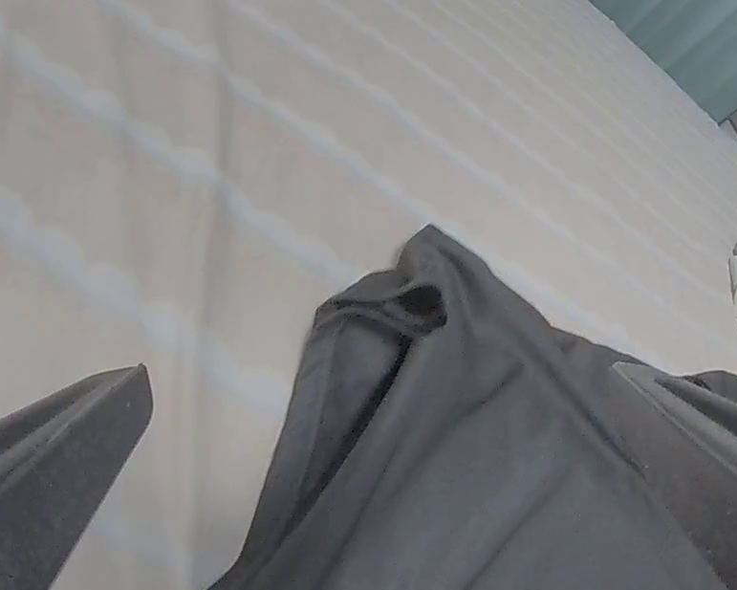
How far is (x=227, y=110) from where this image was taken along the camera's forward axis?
27.0cm

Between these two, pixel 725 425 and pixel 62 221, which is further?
pixel 62 221

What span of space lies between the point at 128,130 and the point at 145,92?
31 mm

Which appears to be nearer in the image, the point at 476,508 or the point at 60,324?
the point at 60,324

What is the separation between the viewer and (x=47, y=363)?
176mm

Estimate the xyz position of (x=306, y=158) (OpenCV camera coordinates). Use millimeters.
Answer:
(-38, -80, 290)

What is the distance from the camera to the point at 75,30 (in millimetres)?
230

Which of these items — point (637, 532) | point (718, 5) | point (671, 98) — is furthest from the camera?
point (718, 5)

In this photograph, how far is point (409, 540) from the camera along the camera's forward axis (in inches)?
8.69

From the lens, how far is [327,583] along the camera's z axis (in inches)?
7.54

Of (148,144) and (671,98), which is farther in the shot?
(671,98)

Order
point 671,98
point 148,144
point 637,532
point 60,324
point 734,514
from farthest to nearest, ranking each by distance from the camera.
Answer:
1. point 671,98
2. point 637,532
3. point 148,144
4. point 60,324
5. point 734,514

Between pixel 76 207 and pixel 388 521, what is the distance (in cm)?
19.1

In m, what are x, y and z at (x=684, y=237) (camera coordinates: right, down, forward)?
(0.412, -0.053, 0.585)

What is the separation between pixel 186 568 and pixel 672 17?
69.76 inches

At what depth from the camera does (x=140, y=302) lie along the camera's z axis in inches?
8.11

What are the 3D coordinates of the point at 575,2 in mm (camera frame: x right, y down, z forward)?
(482, -638, 936)

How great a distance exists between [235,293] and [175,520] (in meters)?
0.101

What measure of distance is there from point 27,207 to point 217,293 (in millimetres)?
92

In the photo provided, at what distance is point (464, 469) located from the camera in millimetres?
251

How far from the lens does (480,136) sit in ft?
1.353

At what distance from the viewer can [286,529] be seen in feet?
0.643

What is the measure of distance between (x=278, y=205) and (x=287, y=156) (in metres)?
0.036
